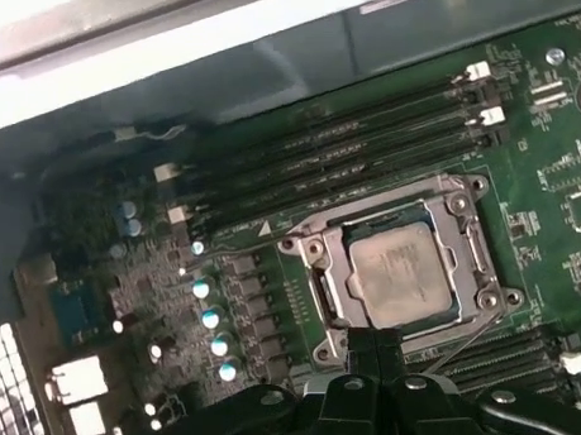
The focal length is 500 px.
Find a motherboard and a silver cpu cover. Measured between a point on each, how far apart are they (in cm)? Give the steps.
Motherboard: at (494, 201), depth ≈ 23.5 cm
Silver cpu cover: at (408, 275), depth ≈ 22.9 cm
Difference in the image plane ≈ 5.3 cm
Depth difference = 23.5 - 22.9 = 0.6 cm
Straight-line distance = √(difference in the image plane² + depth difference²) = √(5.3² + 0.6²) = 5.3 cm
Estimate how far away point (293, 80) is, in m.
0.200
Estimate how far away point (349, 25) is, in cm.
14.4
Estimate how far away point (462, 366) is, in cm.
23.4
